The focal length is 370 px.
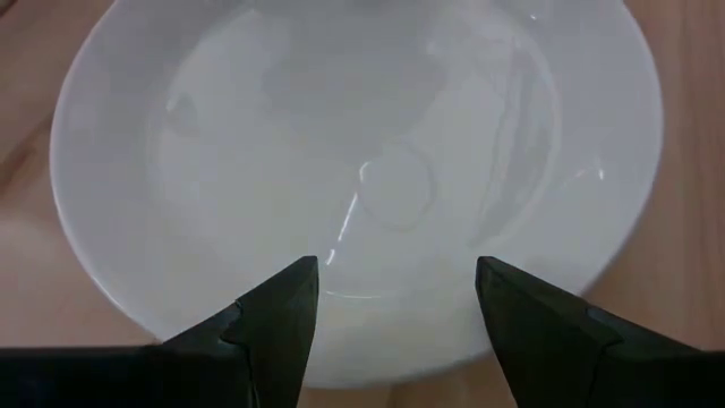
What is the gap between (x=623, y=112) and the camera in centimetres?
12.5

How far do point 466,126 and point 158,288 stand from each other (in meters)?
0.126

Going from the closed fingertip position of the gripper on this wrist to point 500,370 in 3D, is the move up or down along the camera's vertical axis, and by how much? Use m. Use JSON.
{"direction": "down", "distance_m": 0.035}

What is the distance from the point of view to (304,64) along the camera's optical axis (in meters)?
0.166

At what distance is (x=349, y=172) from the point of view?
0.143m

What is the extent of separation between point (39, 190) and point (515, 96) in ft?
0.686

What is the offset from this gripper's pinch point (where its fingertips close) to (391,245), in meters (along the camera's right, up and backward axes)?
(-0.001, 0.006, -0.021)

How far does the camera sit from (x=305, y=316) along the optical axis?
90mm

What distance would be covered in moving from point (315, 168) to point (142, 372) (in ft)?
0.377

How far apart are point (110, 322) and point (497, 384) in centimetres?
14.0

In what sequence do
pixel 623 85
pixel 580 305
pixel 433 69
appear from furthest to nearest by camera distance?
pixel 433 69 → pixel 623 85 → pixel 580 305

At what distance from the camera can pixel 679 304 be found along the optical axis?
0.408 feet

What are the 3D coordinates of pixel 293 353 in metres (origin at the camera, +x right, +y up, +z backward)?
(-0.016, -0.032, -0.081)

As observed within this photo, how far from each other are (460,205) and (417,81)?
0.195ft

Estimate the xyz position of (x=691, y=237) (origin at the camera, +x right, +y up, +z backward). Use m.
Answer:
(0.119, -0.011, -0.133)

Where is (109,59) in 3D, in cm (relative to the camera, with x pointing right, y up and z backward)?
(-10.9, 6.3, -15.4)

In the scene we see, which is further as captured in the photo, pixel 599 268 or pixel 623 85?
pixel 623 85

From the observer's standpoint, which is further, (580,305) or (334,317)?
(334,317)

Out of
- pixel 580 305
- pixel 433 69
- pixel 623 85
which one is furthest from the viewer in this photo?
pixel 433 69

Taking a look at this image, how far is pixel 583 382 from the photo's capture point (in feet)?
0.205

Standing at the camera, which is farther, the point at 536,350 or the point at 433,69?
the point at 433,69

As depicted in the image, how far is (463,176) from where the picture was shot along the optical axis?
0.458 ft

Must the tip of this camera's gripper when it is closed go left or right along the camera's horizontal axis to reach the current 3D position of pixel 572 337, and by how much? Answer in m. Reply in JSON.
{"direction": "right", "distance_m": 0.027}

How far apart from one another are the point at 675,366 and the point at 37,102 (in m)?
0.253

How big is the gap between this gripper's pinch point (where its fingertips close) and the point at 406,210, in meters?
0.032

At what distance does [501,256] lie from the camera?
123 mm

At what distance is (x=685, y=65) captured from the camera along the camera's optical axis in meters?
0.164
